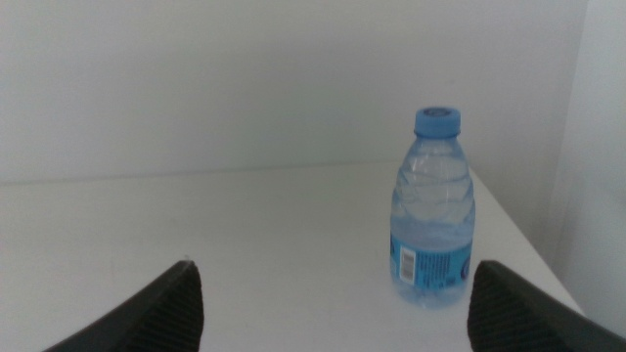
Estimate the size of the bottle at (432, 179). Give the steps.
Real size ≈ 16.3 cm
Opposite edges: (432, 108), (432, 307)
Apparent size = 307 - 108 = 199 px
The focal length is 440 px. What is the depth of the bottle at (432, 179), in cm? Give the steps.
Distance = focal length · real size / apparent size = 440 · 16.3 / 199 = 36.0 cm
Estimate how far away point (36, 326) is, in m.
0.36
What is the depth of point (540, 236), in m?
0.72
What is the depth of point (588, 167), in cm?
58.1
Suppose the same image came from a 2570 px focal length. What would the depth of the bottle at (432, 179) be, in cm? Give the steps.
Distance = focal length · real size / apparent size = 2570 · 16.3 / 199 = 210.5 cm
